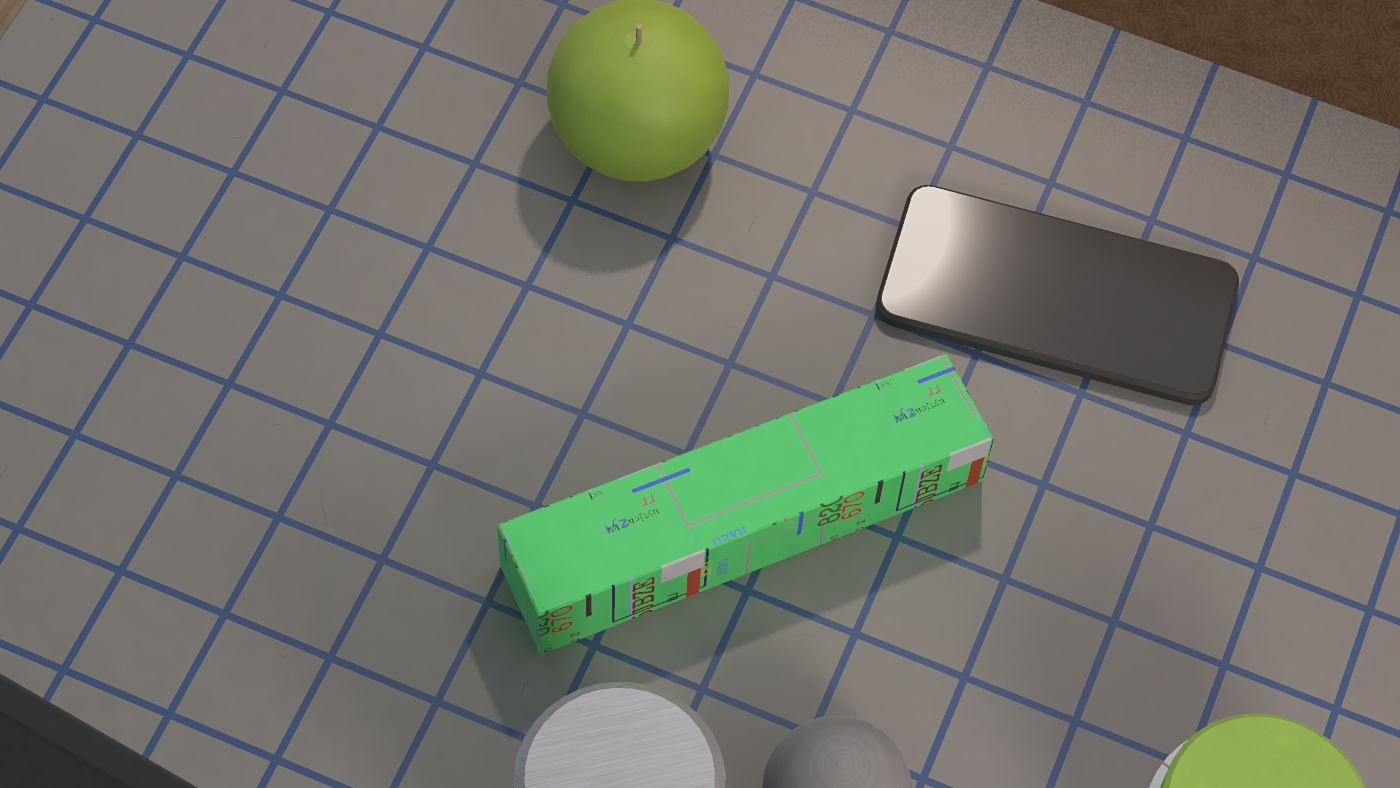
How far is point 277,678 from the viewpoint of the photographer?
110.7cm

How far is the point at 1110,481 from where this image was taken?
115.9cm

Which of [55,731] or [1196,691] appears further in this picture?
[1196,691]

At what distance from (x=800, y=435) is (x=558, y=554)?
109 mm

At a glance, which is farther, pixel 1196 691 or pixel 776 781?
pixel 1196 691

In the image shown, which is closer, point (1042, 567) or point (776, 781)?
point (776, 781)

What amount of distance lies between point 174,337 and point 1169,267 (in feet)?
1.383

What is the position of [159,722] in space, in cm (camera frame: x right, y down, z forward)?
(-21.0, 12.8, 109.7)

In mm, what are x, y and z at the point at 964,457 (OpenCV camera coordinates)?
(106, 25, 1127)

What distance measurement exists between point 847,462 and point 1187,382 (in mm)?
159

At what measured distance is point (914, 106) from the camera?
1.245 metres

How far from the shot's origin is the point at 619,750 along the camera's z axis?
980mm

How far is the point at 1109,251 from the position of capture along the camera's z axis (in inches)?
47.35

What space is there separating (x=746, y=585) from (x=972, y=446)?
0.106m

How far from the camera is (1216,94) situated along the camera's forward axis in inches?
49.33

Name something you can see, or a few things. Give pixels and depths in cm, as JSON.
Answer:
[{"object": "box", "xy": [743, 502], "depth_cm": 110.6}]

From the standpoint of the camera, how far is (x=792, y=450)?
3.668ft

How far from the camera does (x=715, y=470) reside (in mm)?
1113
